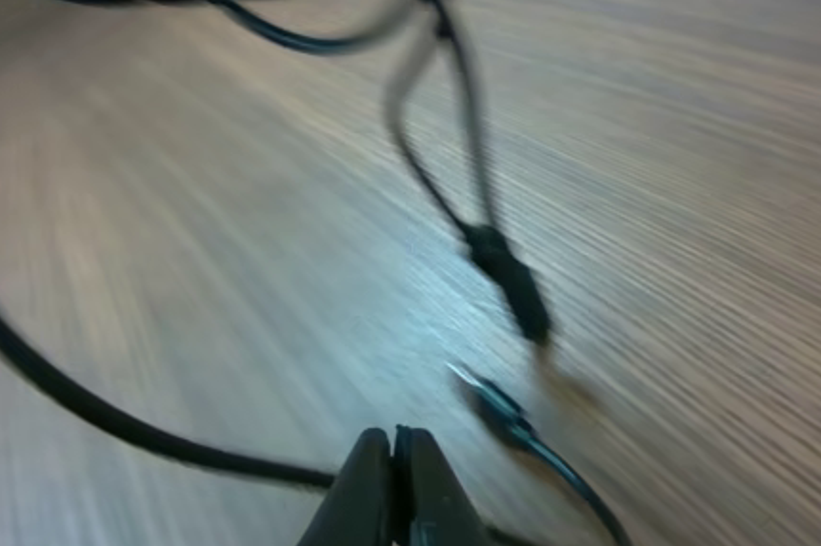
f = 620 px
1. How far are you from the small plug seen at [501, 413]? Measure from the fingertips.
10.6 cm
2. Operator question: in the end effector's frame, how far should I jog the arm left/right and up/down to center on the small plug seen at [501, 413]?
right: 3.2 cm / down: 6.2 cm
